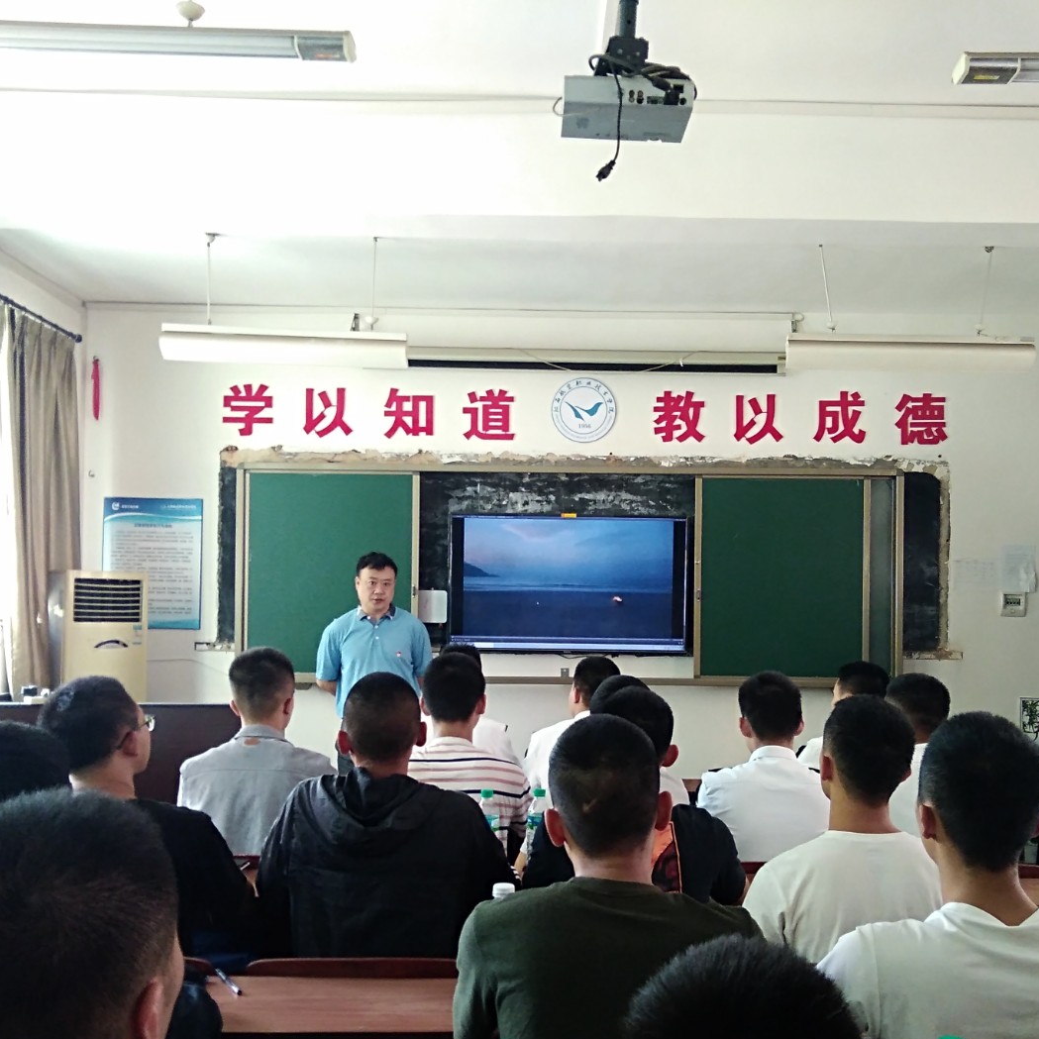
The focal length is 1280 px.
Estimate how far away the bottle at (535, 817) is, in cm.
330.4
